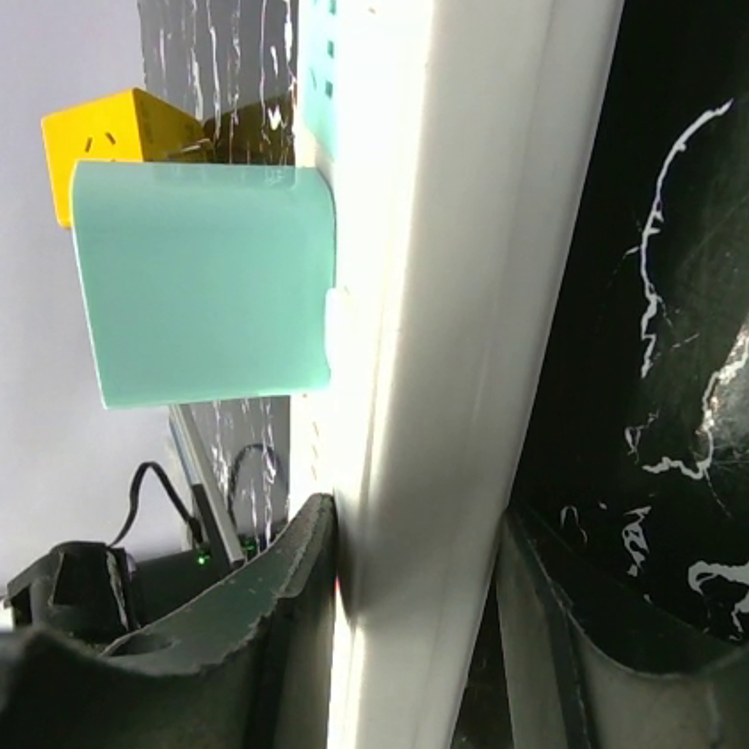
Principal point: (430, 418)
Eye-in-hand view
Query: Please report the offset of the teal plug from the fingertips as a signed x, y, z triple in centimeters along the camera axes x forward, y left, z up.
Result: (-2.7, 3.8, 4.3)
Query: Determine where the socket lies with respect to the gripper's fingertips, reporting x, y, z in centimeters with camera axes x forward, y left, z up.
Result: (-4.7, -0.3, 3.1)
